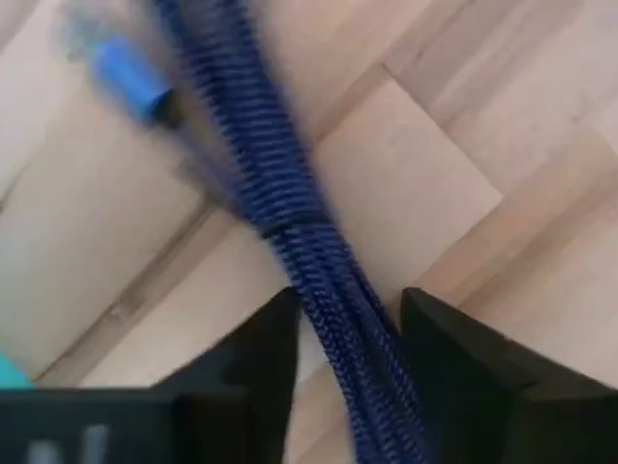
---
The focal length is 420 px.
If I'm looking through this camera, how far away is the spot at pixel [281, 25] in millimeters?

95 millimeters

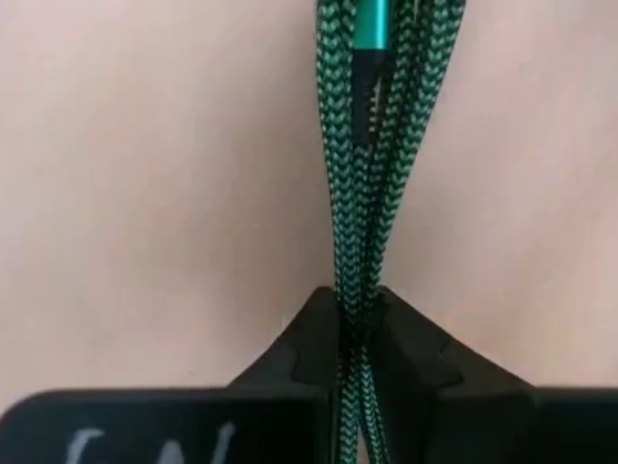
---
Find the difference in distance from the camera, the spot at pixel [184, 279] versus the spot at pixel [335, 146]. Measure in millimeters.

25 millimeters

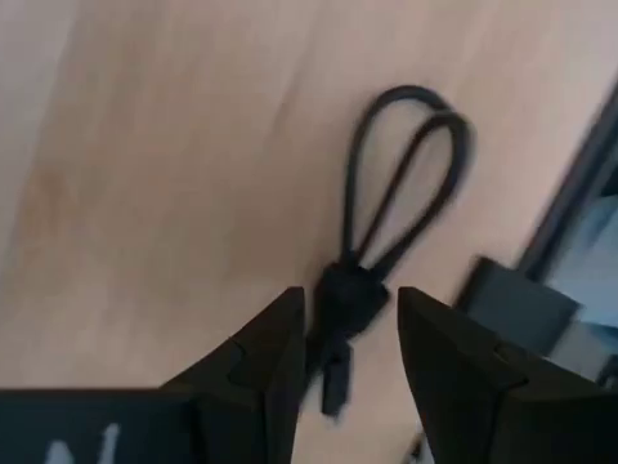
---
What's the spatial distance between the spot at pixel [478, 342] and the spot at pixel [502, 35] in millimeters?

95 millimeters

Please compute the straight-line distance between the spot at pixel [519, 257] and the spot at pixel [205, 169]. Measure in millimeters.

120 millimeters

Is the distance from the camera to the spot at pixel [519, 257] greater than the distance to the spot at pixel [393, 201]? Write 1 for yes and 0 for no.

1

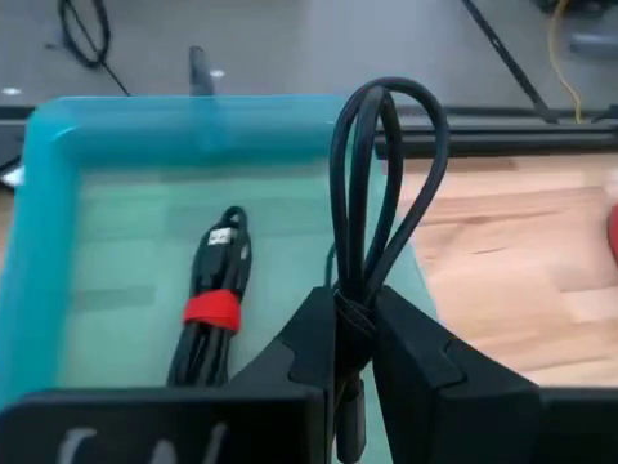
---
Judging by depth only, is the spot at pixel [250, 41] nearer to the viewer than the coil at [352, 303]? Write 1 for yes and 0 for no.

0

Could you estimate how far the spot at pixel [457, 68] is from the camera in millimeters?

2039 millimeters

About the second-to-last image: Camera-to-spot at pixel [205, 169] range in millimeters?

107 millimeters

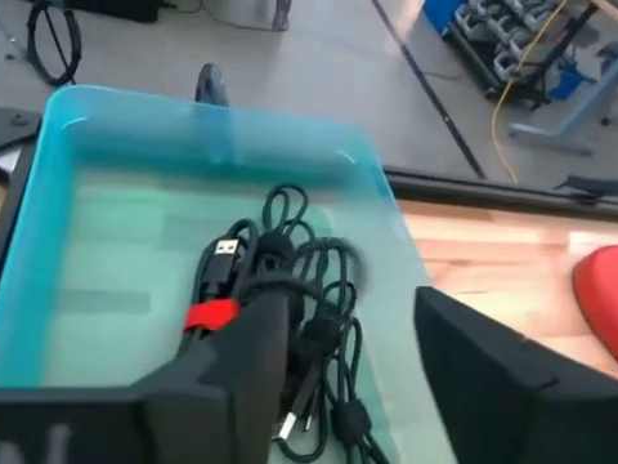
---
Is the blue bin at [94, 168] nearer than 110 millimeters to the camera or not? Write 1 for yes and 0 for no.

0

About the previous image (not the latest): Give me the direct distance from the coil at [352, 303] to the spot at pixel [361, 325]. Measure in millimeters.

6 millimeters

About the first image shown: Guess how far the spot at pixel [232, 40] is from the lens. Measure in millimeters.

93 millimeters

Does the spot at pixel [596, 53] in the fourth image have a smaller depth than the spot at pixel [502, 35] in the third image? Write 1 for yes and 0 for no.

0

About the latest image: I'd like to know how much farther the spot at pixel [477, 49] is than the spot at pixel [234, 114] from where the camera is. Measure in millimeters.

2764 millimeters

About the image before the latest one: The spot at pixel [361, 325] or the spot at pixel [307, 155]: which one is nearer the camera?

The spot at pixel [361, 325]

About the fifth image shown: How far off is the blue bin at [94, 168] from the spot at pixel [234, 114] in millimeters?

96 millimeters

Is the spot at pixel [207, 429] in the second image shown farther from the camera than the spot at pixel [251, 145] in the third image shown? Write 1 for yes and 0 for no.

0

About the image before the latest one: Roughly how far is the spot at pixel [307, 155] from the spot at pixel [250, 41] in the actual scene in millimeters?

1803 millimeters

